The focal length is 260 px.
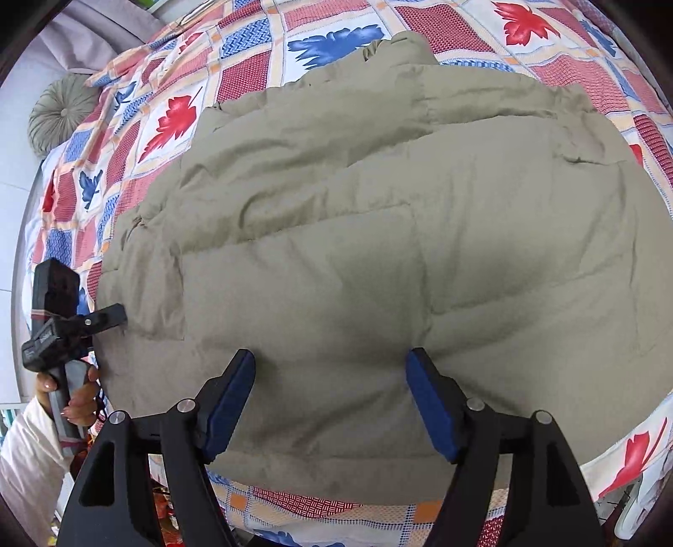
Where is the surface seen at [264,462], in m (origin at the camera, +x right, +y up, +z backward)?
(-0.039, -0.105, -0.127)

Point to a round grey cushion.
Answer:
(62, 112)

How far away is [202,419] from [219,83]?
45.9 cm

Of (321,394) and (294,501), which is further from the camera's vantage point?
(294,501)

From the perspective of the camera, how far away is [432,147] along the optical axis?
11.7cm

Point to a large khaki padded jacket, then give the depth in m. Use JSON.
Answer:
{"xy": [378, 261], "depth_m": 0.111}

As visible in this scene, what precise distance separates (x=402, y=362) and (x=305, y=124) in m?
0.142

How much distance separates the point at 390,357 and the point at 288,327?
49 millimetres

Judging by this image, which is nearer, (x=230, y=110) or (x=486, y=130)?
(x=486, y=130)

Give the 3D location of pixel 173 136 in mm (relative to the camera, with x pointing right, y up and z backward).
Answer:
(-249, 241, -305)

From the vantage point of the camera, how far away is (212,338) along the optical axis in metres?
0.134

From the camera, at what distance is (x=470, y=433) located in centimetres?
5.9

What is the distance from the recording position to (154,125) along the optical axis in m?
0.319

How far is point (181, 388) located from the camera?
0.138 m

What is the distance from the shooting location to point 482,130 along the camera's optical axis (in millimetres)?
110

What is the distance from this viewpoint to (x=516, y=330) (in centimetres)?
9.2

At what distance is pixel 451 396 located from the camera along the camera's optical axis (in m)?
0.075

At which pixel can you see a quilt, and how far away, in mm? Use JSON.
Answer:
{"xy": [176, 122], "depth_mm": 312}

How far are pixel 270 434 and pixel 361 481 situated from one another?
0.183ft

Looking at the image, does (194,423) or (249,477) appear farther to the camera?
(249,477)
